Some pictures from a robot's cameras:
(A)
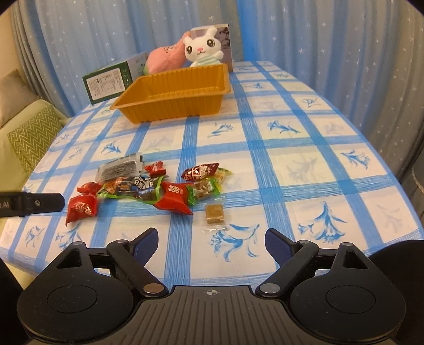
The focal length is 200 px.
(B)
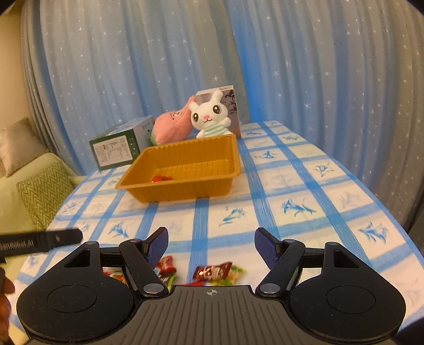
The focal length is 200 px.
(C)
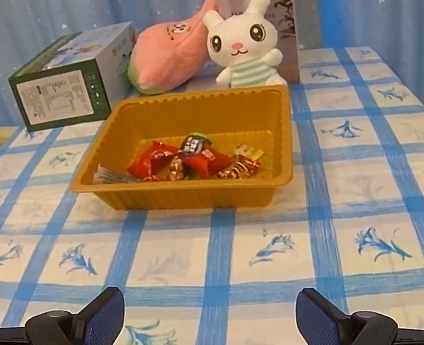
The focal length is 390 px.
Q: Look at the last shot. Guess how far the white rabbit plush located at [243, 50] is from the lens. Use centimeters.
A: ~63.7 cm
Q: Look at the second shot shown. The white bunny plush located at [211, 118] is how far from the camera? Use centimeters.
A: ~59.3 cm
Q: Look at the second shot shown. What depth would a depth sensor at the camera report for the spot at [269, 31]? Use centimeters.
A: ~63.3 cm
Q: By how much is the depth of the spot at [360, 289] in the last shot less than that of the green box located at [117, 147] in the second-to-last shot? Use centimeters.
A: 28.8 cm
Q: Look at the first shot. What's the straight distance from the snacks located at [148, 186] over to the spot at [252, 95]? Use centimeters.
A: ~36.5 cm
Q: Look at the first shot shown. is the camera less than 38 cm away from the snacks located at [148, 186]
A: yes
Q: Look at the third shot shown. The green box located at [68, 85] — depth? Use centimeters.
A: ~71.4 cm
